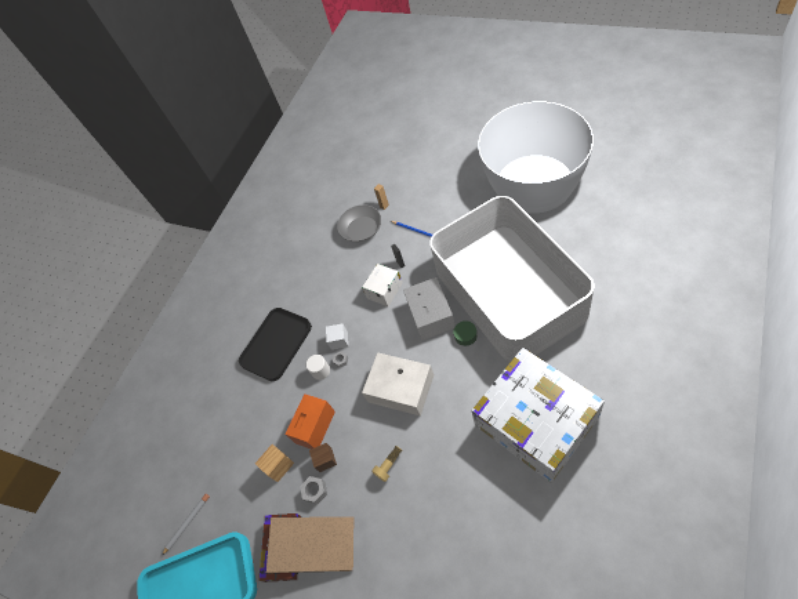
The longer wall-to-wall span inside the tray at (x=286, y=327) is 5.5 inches.
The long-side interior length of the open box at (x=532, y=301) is 10.8 inches.
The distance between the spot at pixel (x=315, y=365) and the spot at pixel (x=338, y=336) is 2.8 inches.
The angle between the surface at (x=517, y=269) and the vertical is 90 deg.
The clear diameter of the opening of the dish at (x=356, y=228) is 3.8 inches.
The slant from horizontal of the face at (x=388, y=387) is 0 deg.
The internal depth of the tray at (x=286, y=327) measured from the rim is 0.4 inches.
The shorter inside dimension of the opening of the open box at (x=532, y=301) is 7.2 inches.
